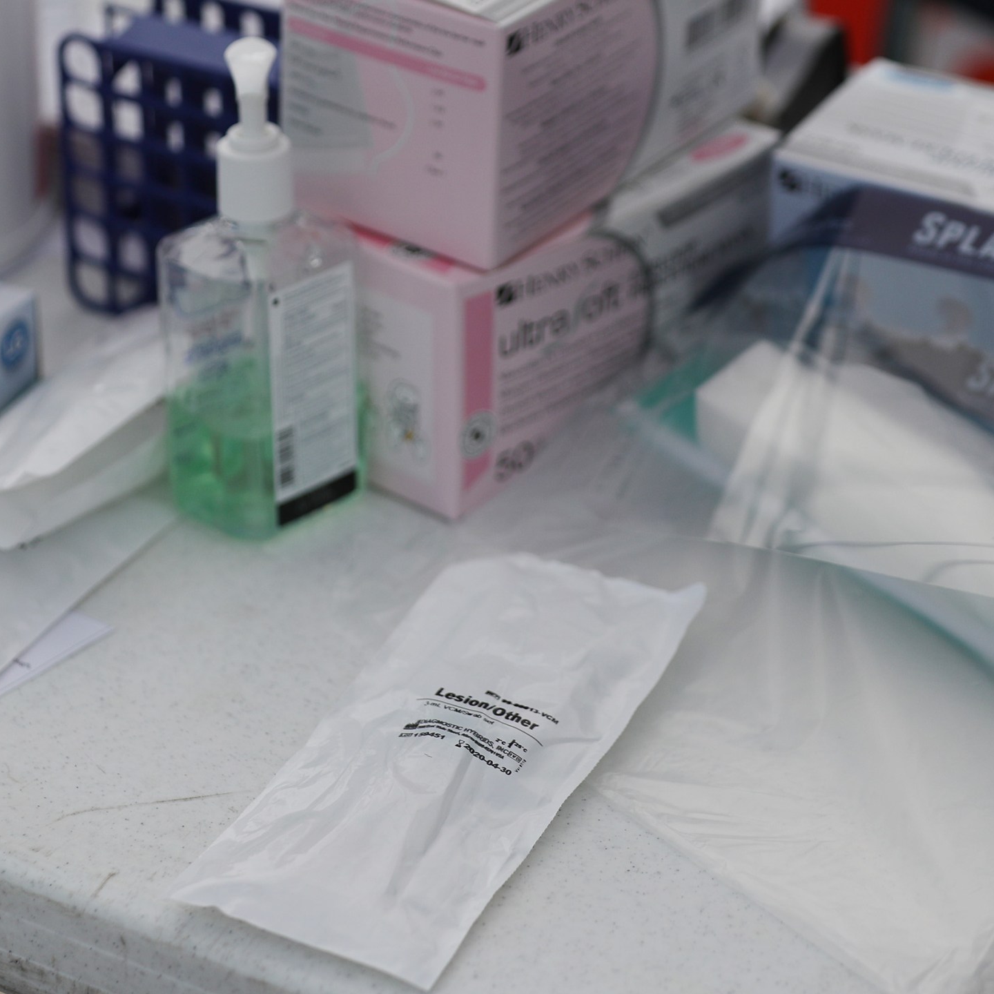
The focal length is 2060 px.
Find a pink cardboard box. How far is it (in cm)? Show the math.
Pixel: (539, 322)
Edge pixels: (370, 439), (776, 139)
Apparent size = sqrt((776 - 370)^2 + (439 - 139)^2) = 505 px
Actual size ≈ 19.7 cm
Distance = focal length * actual size / apparent size = 2060 * 19.7 / 505 = 80.4 cm
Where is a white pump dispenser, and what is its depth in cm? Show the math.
Pixel: (257, 333)
Edge pixels: (250, 43), (264, 531)
Apparent size = sqrt((264 - 250)^2 + (531 - 43)^2) = 488 px
Actual size ≈ 18.1 cm
Distance = focal length * actual size / apparent size = 2060 * 18.1 / 488 = 76.4 cm
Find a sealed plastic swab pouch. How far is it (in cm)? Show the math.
Pixel: (444, 763)
Edge pixels: (264, 927), (635, 582)
Apparent size = sqrt((635 - 264)^2 + (927 - 582)^2) = 507 px
Actual size ≈ 16.3 cm
Distance = focal length * actual size / apparent size = 2060 * 16.3 / 507 = 66.2 cm
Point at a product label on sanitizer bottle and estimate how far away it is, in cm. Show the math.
Pixel: (313, 391)
Edge pixels: (308, 513), (320, 273)
Apparent size = sqrt((320 - 308)^2 + (513 - 273)^2) = 240 px
Actual size ≈ 9.0 cm
Distance = focal length * actual size / apparent size = 2060 * 9.0 / 240 = 77.2 cm
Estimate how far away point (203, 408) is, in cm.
77.6
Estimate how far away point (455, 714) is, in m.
0.674
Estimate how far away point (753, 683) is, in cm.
71.1
